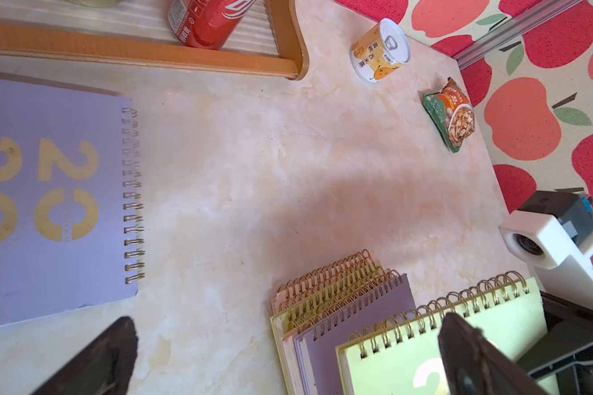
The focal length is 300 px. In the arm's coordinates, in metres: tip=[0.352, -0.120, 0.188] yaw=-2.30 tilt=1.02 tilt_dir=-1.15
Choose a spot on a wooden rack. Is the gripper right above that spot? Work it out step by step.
Wooden rack: pixel (70, 42)
Where the gripper would land: (156, 313)
Error right in the image ≈ -0.100 m
Error up in the image ≈ 0.179 m
Image right, in the arm's axes = (cos(yaw), sin(yaw)) = (cos(-2.30), sin(-2.30)) = (-0.666, -0.746)
Image up, in the arm's axes = (-sin(yaw), cos(yaw)) = (0.746, -0.666)
Move = error right · image right + error up · image up = -0.100 · (-0.666, -0.746) + 0.179 · (0.746, -0.666) = (0.200, -0.045) m
New position = tip + move = (0.352, -0.120) + (0.200, -0.045) = (0.552, -0.165) m
Distance to move = √(0.200² + (-0.045)²) = 0.205 m
Lined up (within 0.02 m)? 0.205 ≥ 0.02, so no
